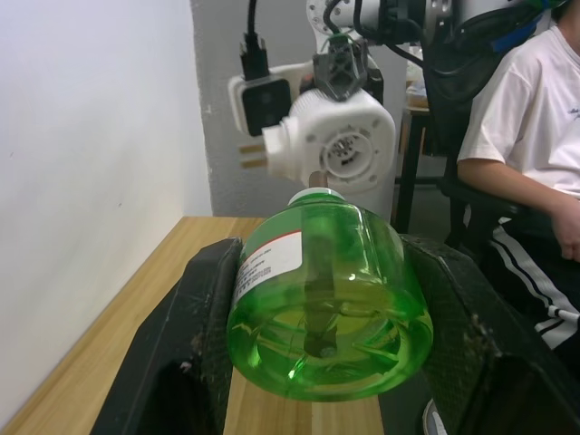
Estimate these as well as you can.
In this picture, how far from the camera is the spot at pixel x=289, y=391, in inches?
3.2 inches
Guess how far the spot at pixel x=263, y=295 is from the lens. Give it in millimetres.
68 millimetres
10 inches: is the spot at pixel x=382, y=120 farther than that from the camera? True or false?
False
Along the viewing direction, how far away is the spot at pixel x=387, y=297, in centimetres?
6.7 centimetres
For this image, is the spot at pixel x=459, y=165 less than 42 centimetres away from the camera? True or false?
False
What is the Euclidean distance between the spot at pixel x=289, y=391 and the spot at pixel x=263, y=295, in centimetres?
2.8 centimetres
